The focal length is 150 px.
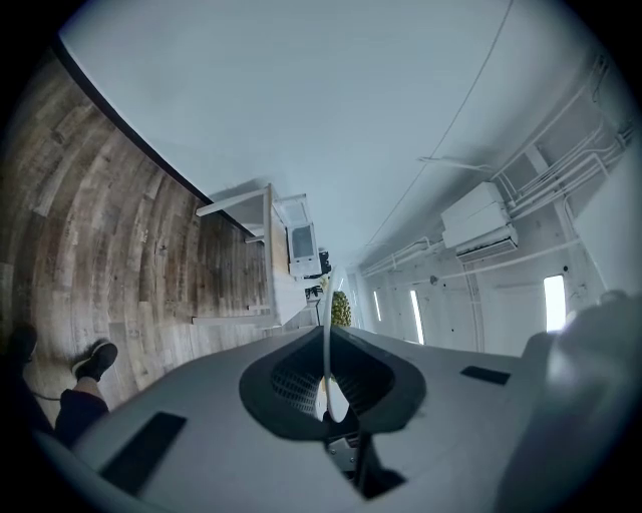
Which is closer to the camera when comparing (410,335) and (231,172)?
(231,172)

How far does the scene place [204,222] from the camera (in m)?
1.17

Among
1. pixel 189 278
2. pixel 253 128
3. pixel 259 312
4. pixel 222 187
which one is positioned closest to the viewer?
pixel 253 128

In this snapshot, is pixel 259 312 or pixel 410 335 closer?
pixel 259 312

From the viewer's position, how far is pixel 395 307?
18.853 ft

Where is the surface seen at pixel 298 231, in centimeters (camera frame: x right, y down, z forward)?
(-21.7, -20.3, 132.5)

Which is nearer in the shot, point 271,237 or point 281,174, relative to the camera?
point 271,237

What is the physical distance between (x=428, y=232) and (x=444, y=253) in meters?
0.60

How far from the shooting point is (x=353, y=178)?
128.9 cm

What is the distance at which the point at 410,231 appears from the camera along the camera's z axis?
2938 mm

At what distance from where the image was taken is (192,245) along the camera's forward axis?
3.316 ft

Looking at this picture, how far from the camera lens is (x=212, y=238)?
1.28 m

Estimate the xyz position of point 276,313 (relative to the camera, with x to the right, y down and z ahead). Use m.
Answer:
(-0.272, 0.343, 0.833)

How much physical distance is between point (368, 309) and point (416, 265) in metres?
2.83

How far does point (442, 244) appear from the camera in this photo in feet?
6.59

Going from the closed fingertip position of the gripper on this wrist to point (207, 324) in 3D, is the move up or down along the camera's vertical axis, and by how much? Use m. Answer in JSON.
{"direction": "down", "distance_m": 0.449}

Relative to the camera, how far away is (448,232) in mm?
1758

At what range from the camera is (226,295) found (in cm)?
137.2

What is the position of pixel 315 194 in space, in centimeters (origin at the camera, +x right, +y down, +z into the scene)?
(-7.4, -60.4, 146.0)

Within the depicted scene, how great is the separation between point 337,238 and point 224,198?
2081 millimetres

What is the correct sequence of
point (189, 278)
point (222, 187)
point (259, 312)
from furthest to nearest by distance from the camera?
point (259, 312), point (222, 187), point (189, 278)

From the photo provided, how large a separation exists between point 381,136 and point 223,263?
1.80 metres

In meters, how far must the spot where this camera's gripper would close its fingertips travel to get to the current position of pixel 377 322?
6.60

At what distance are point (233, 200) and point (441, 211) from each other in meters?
2.91

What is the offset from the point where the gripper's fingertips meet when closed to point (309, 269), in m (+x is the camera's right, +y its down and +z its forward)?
(-0.114, 0.061, 1.083)

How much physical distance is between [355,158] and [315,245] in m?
0.78

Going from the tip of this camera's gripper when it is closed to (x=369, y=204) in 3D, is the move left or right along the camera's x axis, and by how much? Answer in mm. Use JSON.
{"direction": "right", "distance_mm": 574}
